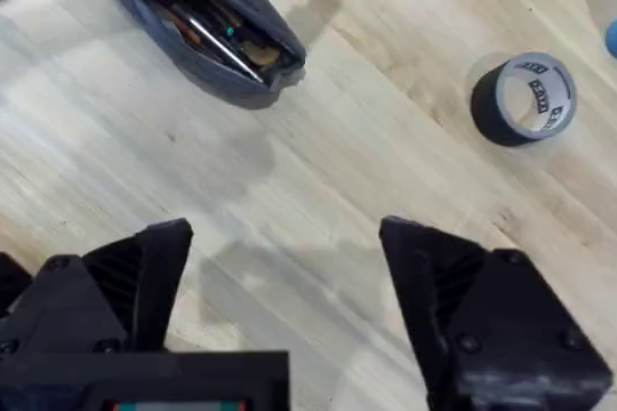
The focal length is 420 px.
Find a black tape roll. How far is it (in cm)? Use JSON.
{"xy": [537, 69], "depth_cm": 45.9}
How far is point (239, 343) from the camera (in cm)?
44.2
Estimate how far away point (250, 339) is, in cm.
44.3
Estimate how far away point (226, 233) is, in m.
0.445
